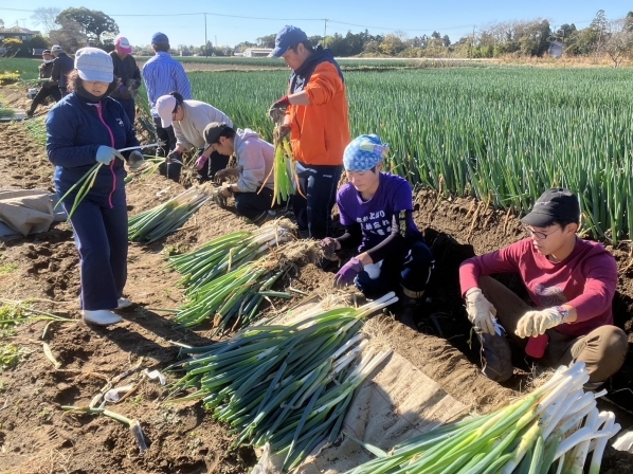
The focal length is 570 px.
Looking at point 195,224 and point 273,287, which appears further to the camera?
point 195,224

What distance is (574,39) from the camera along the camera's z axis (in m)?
43.1

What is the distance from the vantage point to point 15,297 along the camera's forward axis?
3485 millimetres

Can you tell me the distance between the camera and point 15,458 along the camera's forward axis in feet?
7.05

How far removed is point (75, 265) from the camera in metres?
4.11

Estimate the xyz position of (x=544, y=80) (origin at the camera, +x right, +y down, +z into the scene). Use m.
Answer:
(5.12, -3.51, 12.70)

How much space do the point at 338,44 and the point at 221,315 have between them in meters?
55.5

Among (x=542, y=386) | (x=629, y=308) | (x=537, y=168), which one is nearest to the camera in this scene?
(x=542, y=386)

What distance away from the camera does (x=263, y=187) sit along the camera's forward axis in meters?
4.41

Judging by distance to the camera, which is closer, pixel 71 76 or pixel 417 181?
pixel 71 76

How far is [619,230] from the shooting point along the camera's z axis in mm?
2806

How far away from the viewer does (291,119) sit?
3686mm

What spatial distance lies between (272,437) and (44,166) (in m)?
6.52

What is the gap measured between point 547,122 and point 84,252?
11.7ft

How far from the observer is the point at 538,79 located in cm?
1315

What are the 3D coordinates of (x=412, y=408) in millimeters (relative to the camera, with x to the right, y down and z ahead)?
(333, 597, 1966)

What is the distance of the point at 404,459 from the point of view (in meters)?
1.54

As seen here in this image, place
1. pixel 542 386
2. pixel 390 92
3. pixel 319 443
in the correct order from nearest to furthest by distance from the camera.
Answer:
pixel 542 386 → pixel 319 443 → pixel 390 92

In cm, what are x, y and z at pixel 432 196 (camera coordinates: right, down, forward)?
(81, -29, 396)

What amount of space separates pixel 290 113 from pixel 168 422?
213cm

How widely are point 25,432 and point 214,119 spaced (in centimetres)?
321

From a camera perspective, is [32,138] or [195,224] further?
[32,138]

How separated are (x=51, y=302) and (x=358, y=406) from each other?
7.28 feet
